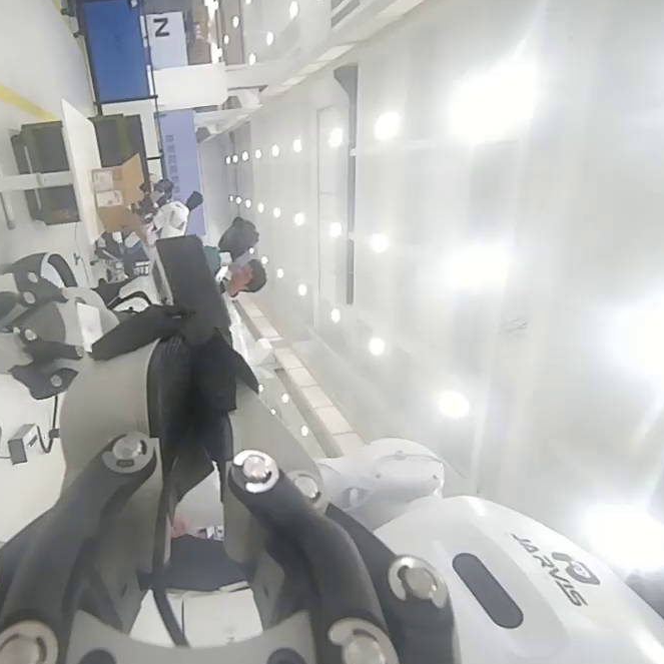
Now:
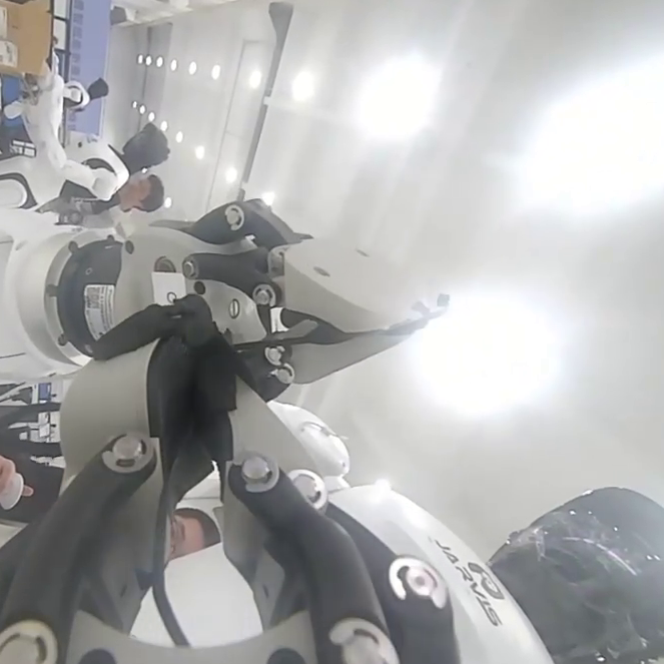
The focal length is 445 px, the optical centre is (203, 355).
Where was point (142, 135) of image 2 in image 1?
[233, 228]
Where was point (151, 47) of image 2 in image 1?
[236, 147]
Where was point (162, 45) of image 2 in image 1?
[245, 142]
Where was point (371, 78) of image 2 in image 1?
[455, 94]
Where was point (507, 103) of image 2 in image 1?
[629, 58]
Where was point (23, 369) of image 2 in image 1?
hidden
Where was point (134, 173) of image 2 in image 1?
[236, 262]
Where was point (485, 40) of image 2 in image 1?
[576, 10]
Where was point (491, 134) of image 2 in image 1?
[620, 95]
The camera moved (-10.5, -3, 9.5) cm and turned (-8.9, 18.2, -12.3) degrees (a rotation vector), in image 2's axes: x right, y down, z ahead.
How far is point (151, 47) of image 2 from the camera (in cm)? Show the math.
Same point in image 1: (236, 147)
Lens distortion: small
With the camera's turn undone = (236, 147) rotated by (8.9, -18.2, 12.3) degrees = (147, 50)
Disparity in x = 147 - 151 = -4 px, too small to triangulate
Estimated depth ~ 680.2 cm
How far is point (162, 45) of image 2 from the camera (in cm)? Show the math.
Same point in image 1: (245, 142)
Lens distortion: small
With the camera's turn undone = (245, 142) rotated by (8.9, -18.2, 12.3) degrees = (158, 48)
Disparity in x = 158 - 162 = -4 px, too small to triangulate
Estimated depth ~ 679.8 cm
